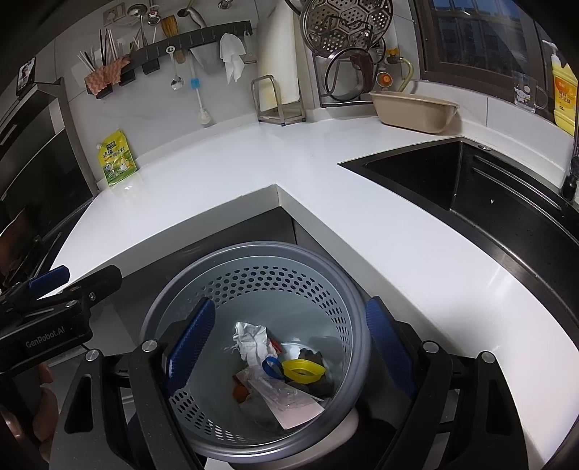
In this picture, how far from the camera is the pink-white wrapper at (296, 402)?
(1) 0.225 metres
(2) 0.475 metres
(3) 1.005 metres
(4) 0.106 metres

(1) 0.225 metres

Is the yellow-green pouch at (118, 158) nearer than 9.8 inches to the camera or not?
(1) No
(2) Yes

(1) No

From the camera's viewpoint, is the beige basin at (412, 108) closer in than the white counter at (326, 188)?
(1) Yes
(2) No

(2) No

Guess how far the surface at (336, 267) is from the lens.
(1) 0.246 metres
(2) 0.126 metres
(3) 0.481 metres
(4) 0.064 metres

(1) 0.246 metres

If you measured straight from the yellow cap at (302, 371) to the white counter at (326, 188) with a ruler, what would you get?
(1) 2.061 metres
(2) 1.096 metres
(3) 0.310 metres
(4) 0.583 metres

(3) 0.310 metres

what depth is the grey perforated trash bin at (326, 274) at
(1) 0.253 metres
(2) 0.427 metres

(1) 0.253 metres

